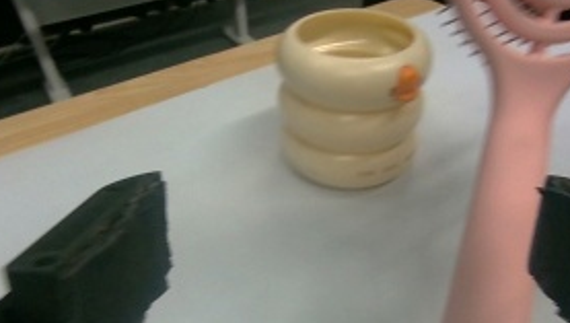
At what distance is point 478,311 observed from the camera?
0.482 feet

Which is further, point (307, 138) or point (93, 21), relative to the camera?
point (93, 21)

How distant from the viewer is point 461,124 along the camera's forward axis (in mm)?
378

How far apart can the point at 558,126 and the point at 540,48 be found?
27.8 cm

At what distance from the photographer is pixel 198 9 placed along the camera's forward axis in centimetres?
224.1

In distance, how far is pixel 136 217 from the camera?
3.14 inches

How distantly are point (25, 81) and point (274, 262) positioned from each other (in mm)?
1822

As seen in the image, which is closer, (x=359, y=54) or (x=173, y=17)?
(x=359, y=54)

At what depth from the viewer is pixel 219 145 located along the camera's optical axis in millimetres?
368

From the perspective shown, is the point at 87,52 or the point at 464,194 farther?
the point at 87,52

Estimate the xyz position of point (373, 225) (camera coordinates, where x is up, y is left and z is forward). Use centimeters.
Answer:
(-4.3, -5.9, 29.3)

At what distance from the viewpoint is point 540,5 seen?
0.130 m

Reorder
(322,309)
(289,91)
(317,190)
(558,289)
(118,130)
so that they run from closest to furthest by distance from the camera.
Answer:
(558,289) → (322,309) → (289,91) → (317,190) → (118,130)

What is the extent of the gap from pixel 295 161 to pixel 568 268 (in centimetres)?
24.9

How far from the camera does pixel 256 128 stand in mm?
385

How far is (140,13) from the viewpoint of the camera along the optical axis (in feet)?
6.935

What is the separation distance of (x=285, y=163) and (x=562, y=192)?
0.888 ft

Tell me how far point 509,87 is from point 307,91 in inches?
5.82

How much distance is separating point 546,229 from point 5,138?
1.490 ft

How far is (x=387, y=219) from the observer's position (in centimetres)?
29.7

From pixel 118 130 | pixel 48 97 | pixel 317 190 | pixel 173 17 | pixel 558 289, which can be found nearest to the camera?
pixel 558 289

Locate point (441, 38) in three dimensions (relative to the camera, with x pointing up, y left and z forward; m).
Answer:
(0.142, -0.181, 0.513)

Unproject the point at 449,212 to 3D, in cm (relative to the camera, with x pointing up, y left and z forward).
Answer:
(-3.5, -11.3, 29.9)
